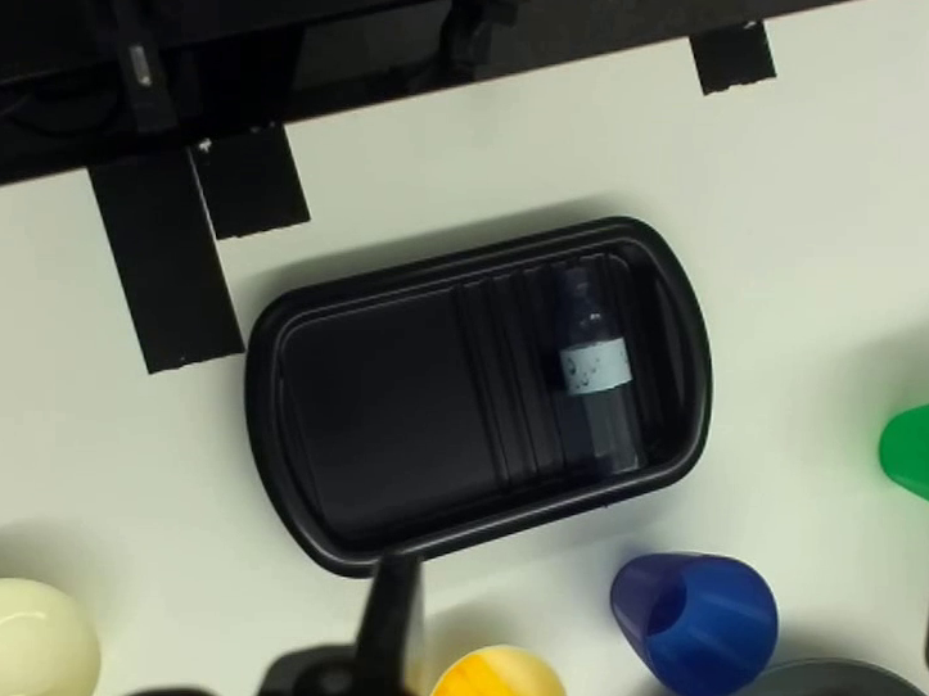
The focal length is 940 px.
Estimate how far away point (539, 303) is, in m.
0.53
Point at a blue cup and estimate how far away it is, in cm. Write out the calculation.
Position in the image: (709, 629)
Endpoints: (662, 554), (742, 687)
Size in the image = √((742 − 662)² + (687 − 554)²) = 155 px
True size ≈ 8.0 cm
Depth = focal length × true size / size in the image = 940 × 8.0 / 155 = 48.5 cm
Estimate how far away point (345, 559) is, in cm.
49.1
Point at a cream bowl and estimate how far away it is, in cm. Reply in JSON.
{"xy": [7, 661], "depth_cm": 46.8}
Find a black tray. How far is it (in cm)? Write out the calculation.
Position in the image: (384, 411)
Endpoints: (252, 452), (708, 343)
Size in the image = √((708 − 252)² + (452 − 343)²) = 469 px
True size ≈ 25.8 cm
Depth = focal length × true size / size in the image = 940 × 25.8 / 469 = 51.7 cm
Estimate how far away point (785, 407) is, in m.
0.58
